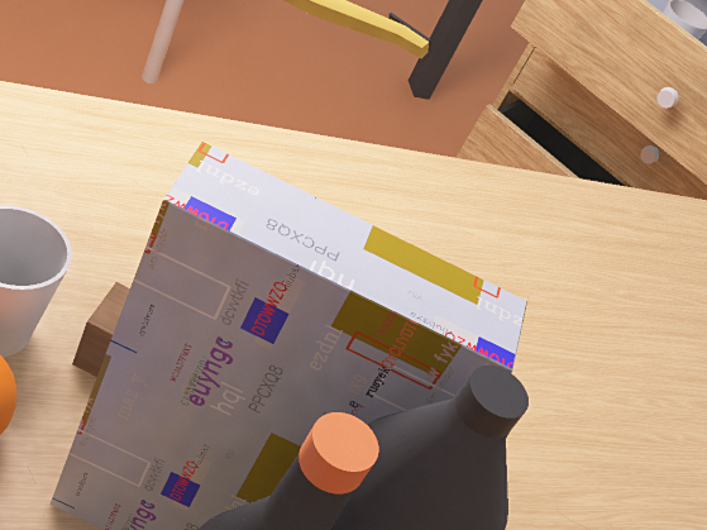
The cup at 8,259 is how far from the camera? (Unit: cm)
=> 83.3
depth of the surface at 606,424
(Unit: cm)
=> 101.5
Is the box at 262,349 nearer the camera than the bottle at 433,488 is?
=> nope
